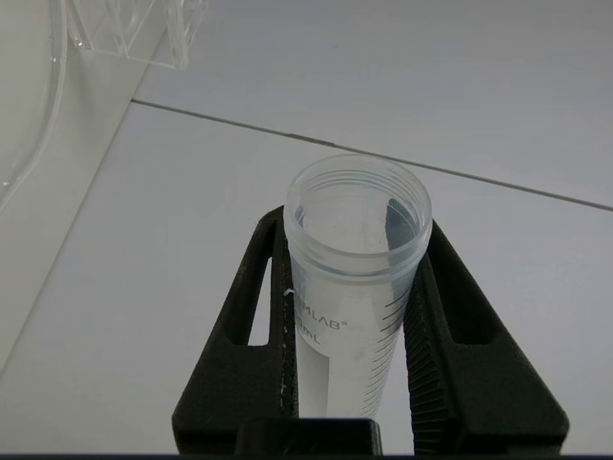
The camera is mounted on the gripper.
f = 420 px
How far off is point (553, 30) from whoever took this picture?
0.484m.
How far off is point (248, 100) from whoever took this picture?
0.405m.
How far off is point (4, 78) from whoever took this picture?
0.230m.
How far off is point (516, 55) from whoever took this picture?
0.461m.
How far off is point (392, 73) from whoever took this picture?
0.435m.
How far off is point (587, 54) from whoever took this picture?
0.472m.
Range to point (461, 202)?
0.377m.
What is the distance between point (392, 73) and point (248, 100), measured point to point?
0.154m.
